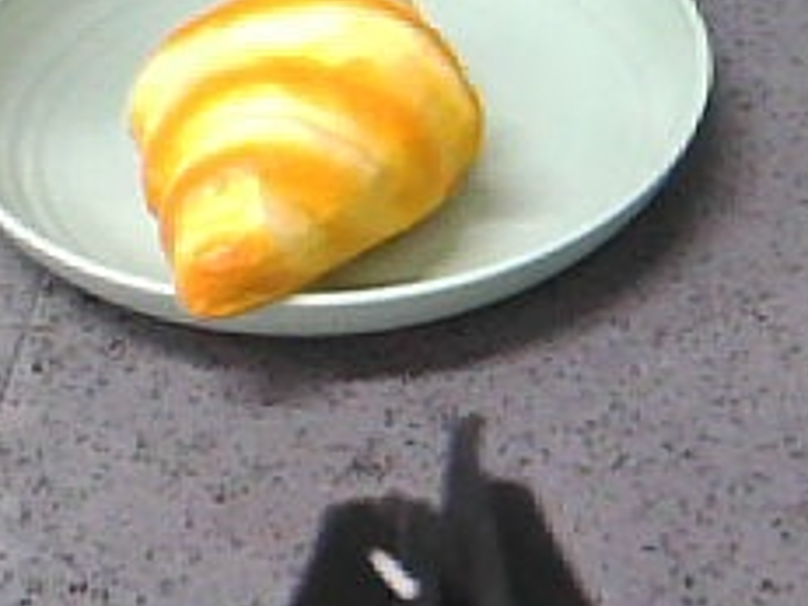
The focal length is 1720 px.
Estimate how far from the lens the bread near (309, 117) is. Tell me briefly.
The z-distance from the camera to the bread near (309, 117) is 371 mm.
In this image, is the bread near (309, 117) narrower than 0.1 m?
Yes
